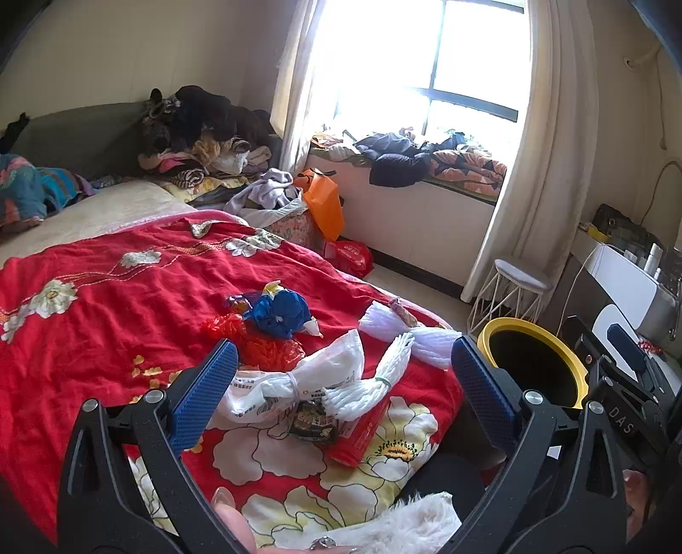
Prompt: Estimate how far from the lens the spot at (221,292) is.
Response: Somewhere near 39cm.

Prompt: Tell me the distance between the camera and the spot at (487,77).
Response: About 150cm.

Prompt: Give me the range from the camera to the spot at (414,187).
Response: The camera is 153cm from the spot at (414,187).

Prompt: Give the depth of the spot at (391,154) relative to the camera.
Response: 153cm, roughly.

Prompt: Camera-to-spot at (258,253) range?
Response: 54cm, roughly.

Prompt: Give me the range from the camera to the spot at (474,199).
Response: 135cm or so.

